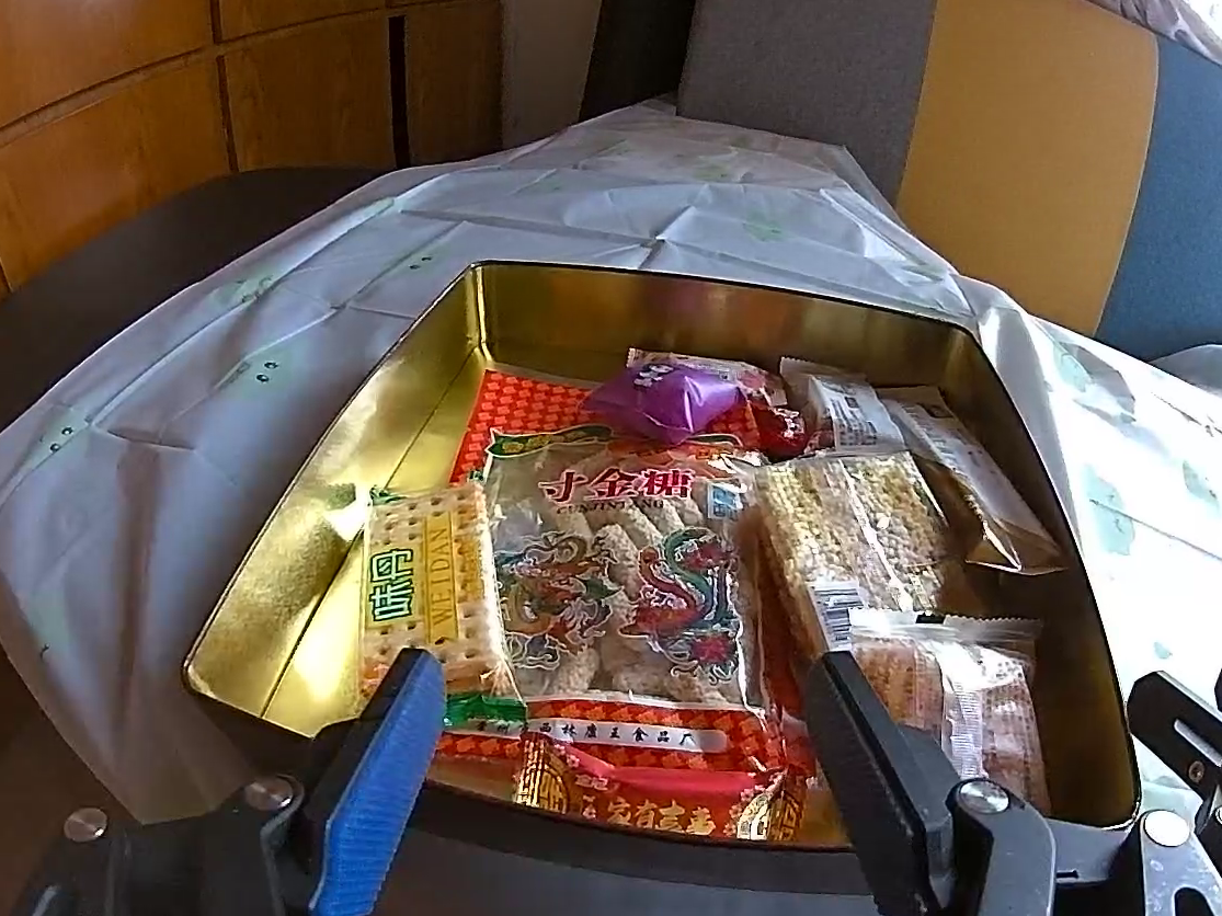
Q: Estimate the camera's range to the purple packet. Give it in mm. Leave out the unit.
A: 283
Q: Okay, and how long is the purple packet? Give it in mm. Leave out the unit.
A: 55
Q: distance from camera to the gold tin? Give it in mm. Leave out the unit.
A: 202
